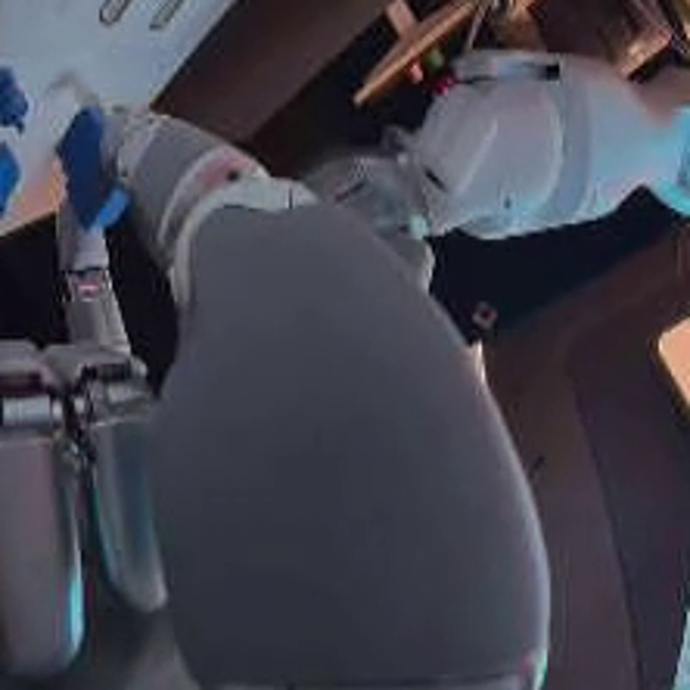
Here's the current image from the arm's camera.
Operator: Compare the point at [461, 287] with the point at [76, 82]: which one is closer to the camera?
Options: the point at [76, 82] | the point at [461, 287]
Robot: the point at [76, 82]
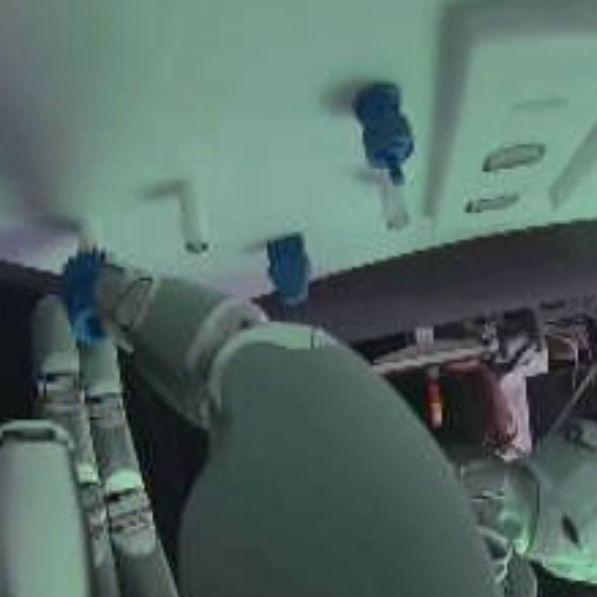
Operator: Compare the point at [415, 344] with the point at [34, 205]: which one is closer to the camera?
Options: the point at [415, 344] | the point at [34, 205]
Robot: the point at [34, 205]
